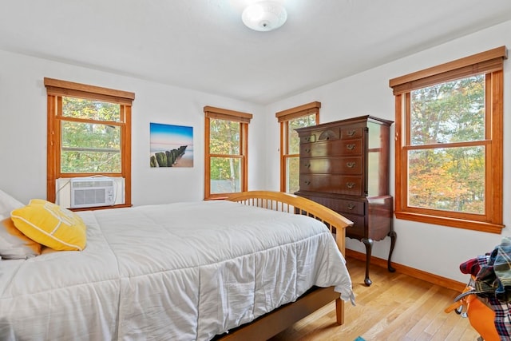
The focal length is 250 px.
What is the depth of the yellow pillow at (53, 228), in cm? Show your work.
Edge pixels: (10, 212), (86, 245)
Actual size ≈ 38.4 cm
Apparent size = √((86 − 10)² + (245 − 212)²) = 83 px
Depth = focal length × actual size / apparent size = 250 × 38.4 / 83 = 115.7 cm
